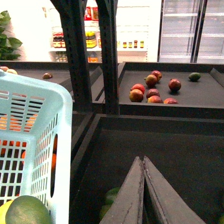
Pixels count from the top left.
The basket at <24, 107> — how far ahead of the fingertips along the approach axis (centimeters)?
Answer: About 24.9 centimeters.
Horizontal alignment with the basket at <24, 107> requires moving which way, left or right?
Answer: Left.
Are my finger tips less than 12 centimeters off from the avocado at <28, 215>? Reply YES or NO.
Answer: NO.
